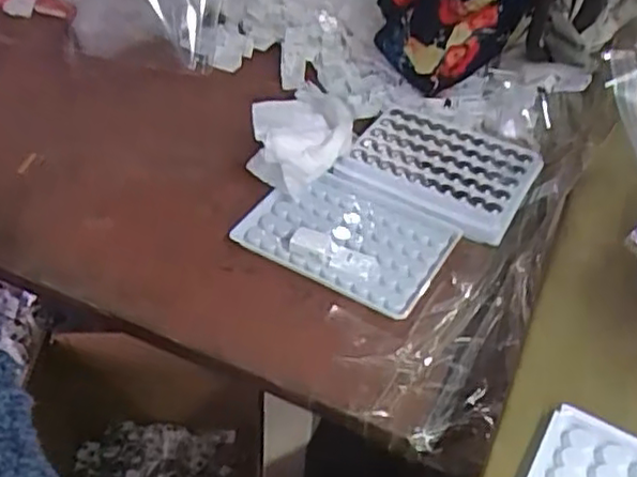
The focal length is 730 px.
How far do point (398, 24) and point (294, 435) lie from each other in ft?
1.081

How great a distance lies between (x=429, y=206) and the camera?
0.485m

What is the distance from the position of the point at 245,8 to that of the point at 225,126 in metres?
0.202

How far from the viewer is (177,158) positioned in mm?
525

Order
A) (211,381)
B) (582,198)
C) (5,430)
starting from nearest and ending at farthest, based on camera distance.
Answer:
(5,430) < (582,198) < (211,381)

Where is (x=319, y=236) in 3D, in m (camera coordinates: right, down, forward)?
(0.001, -0.001, 0.459)

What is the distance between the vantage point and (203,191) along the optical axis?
19.94 inches

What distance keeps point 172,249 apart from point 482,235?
0.202 metres

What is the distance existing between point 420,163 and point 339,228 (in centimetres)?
8.2

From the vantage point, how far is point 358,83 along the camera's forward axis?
60.0cm

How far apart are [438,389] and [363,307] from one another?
0.069 m

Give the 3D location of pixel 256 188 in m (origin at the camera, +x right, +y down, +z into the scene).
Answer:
(-0.042, -0.034, 0.500)

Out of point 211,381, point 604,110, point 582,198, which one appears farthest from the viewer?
point 211,381

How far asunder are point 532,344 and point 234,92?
0.301 metres

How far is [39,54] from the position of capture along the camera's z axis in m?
0.609

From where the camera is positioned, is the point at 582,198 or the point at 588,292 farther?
the point at 582,198

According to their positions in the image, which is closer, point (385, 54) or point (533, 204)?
point (533, 204)

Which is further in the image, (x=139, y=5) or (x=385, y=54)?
(x=139, y=5)

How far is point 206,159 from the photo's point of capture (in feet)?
1.706

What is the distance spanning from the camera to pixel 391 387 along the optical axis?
40.1 cm

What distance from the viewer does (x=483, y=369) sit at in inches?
16.05

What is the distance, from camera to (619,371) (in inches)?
14.69

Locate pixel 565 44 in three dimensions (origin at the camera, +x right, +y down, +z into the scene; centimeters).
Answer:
(20.2, -15.9, 58.6)
